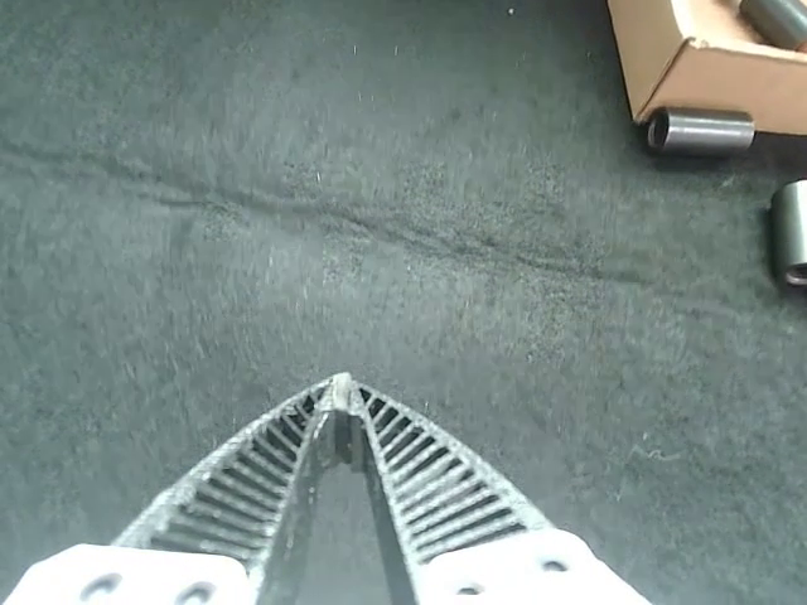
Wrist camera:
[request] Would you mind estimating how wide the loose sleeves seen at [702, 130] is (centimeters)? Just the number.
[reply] 1.6
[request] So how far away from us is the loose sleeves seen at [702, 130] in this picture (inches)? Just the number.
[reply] 8.3
